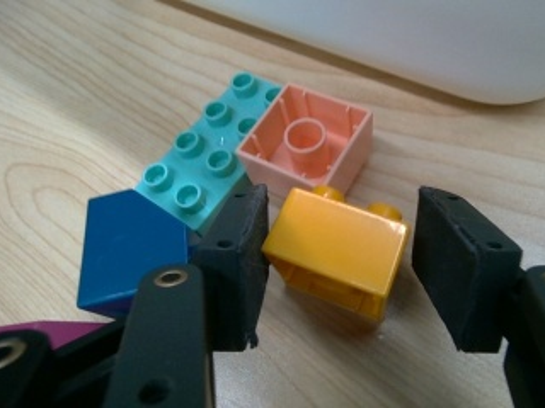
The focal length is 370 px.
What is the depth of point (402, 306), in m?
0.109
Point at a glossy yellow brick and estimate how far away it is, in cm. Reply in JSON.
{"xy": [338, 252], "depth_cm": 7.9}
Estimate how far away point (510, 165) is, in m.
0.125
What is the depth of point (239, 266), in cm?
7.0
